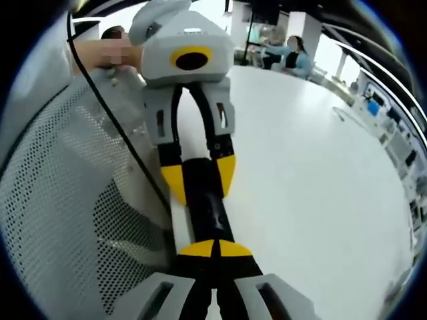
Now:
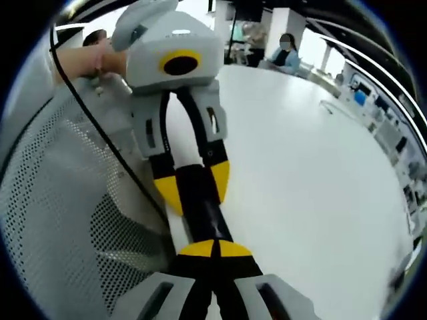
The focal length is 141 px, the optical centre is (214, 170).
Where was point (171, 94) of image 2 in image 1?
[184, 89]
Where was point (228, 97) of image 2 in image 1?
[240, 96]
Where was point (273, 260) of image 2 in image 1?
[272, 260]
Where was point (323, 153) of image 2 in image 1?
[331, 158]
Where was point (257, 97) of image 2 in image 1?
[270, 99]
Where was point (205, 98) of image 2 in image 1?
[216, 94]
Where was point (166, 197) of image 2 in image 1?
[171, 184]
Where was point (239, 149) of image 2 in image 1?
[247, 147]
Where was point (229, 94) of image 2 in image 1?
[242, 93]
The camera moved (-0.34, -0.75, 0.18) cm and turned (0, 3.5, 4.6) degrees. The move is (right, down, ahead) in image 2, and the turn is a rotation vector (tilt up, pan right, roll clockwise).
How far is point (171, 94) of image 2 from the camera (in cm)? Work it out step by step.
Same point in image 1: (184, 89)
Lens distortion: too large to triangulate
Depth by eye: about 32.7 cm
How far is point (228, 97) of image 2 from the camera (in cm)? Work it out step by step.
Same point in image 1: (240, 96)
Lens distortion: too large to triangulate
Depth by eye: about 33.0 cm
